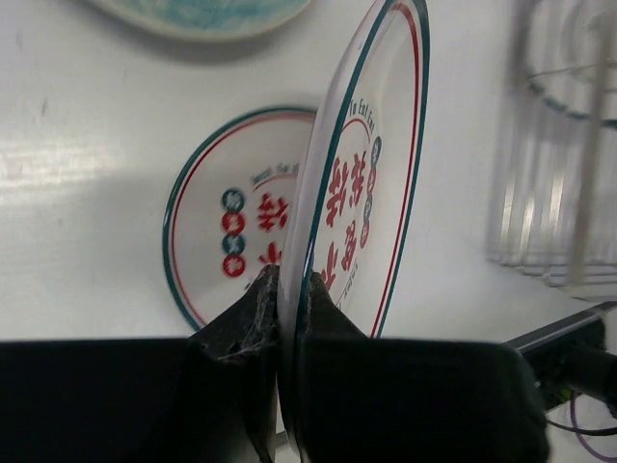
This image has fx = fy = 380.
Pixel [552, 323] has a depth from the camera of 20 inches.
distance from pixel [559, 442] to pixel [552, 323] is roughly 7 inches
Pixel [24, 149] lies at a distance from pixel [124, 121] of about 2 inches.
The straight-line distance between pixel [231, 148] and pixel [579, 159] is 19 inches.
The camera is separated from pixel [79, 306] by 10 inches.
